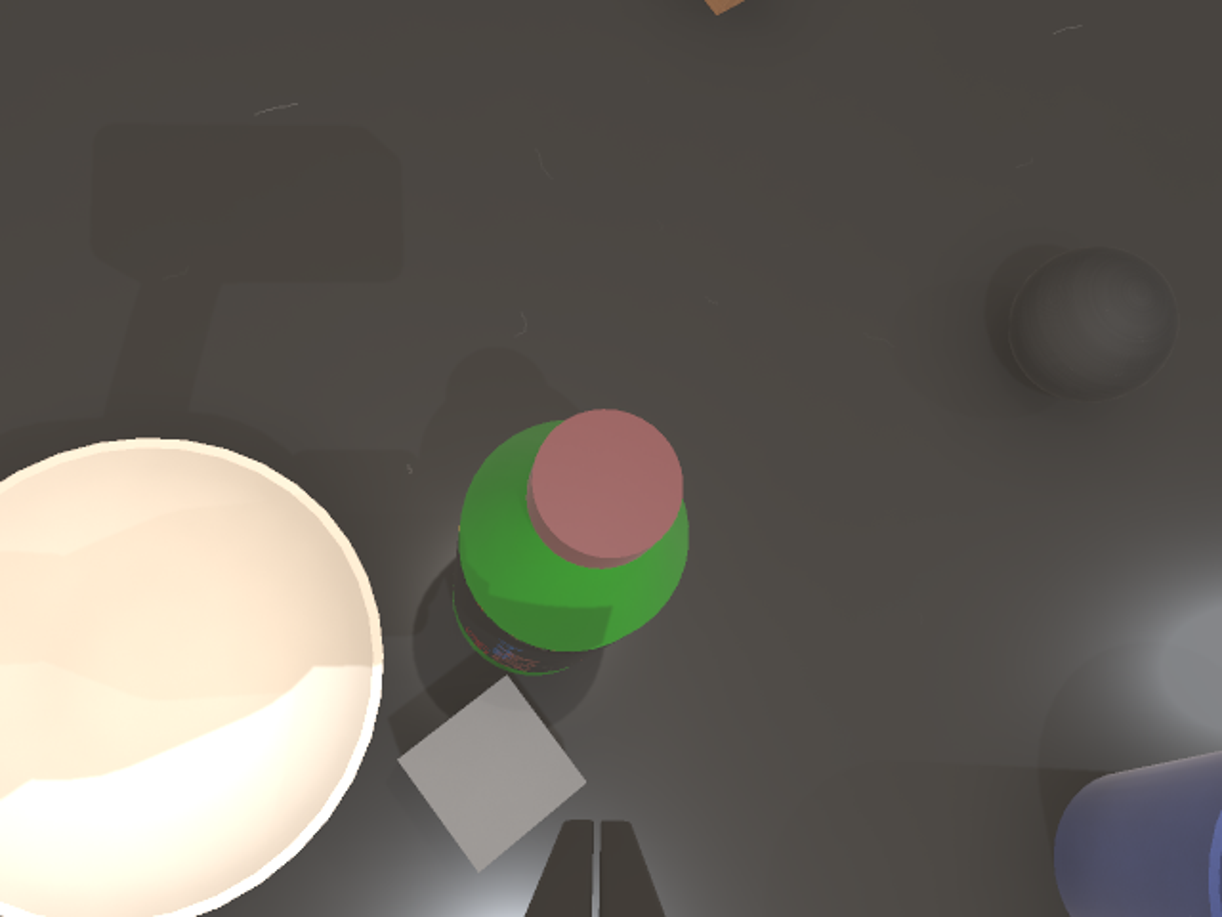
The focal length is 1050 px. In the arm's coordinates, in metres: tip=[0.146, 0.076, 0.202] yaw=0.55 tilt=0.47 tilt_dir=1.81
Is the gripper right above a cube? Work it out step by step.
Cube: at (491, 772)
Where the gripper would land: (502, 785)
Offset right in the image ≈ -0.003 m
Offset up in the image ≈ 0.003 m
Image right, in the arm's axes = (cos(yaw), sin(yaw)) = (cos(0.55), sin(0.55)) = (0.853, 0.523)
Image up, in the arm's axes = (-sin(yaw), cos(yaw)) = (-0.523, 0.853)
Move = offset right · image right + offset up · image up = -0.003 · (0.853, 0.523) + 0.003 · (-0.523, 0.853) = (-0.004, 0.001) m
New position = tip + move = (0.146, 0.076) + (-0.004, 0.001) = (0.142, 0.077) m
Length of the move = √((-0.004)² + 0.001²) = 0.004 m
Lined up (within 0.02 m)? 0.004 < 0.02, so yes
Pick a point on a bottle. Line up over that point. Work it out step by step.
Bottle: at (585, 530)
Where the gripper would land: (502, 785)
Offset right in the image ≈ 0.007 m
Offset up in the image ≈ 0.051 m
Image right, in the arm's axes = (cos(yaw), sin(yaw)) = (cos(0.55), sin(0.55)) = (0.853, 0.523)
Image up, in the arm's axes = (-sin(yaw), cos(yaw)) = (-0.523, 0.853)
Move = offset right · image right + offset up · image up = 0.007 · (0.853, 0.523) + 0.051 · (-0.523, 0.853) = (-0.021, 0.047) m
New position = tip + move = (0.146, 0.076) + (-0.021, 0.047) = (0.125, 0.123) m
Length of the move = √((-0.021)² + 0.047²) = 0.051 m
Lined up before moving (within 0.02 m)? 0.051 ≥ 0.02, so no
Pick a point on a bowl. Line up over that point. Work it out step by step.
Bowl: at (172, 679)
Where the gripper would land: (502, 785)
Offset right in the image ≈ -0.101 m
Offset up in the image ≈ 0.029 m
Image right, in the arm's axes = (cos(yaw), sin(yaw)) = (cos(0.55), sin(0.55)) = (0.853, 0.523)
Image up, in the arm's axes = (-sin(yaw), cos(yaw)) = (-0.523, 0.853)
Move = offset right · image right + offset up · image up = -0.101 · (0.853, 0.523) + 0.029 · (-0.523, 0.853) = (-0.101, -0.028) m
New position = tip + move = (0.146, 0.076) + (-0.101, -0.028) = (0.045, 0.048) m
Length of the move = √((-0.101)² + (-0.028)²) = 0.105 m
Lined up before moving (within 0.02 m)? 0.105 ≥ 0.02, so no
